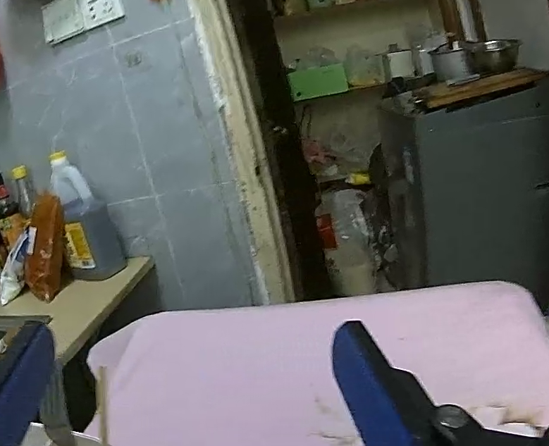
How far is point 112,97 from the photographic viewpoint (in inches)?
29.00

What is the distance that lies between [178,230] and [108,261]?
0.148m

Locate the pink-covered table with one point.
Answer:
[321, 358]

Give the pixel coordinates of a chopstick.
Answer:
[103, 414]

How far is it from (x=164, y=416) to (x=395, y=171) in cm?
117.3

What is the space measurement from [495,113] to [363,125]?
3.325 feet

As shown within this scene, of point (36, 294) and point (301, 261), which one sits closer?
point (36, 294)

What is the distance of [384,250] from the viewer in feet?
5.815

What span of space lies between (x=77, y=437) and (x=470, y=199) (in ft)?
3.578

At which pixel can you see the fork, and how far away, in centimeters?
(63, 425), 23.1 centimeters

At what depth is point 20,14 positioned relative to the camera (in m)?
0.689

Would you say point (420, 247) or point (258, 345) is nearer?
point (258, 345)

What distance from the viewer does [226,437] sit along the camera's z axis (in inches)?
14.56

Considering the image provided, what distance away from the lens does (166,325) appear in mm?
502

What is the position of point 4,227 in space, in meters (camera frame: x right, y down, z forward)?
(-0.572, 0.013, 0.797)

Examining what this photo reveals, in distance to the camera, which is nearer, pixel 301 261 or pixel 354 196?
pixel 301 261

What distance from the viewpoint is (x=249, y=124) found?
757 millimetres

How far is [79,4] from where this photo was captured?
66.9 centimetres

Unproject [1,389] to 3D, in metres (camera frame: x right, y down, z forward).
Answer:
(-0.057, 0.037, 0.075)

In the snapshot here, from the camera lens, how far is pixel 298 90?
1.809 metres
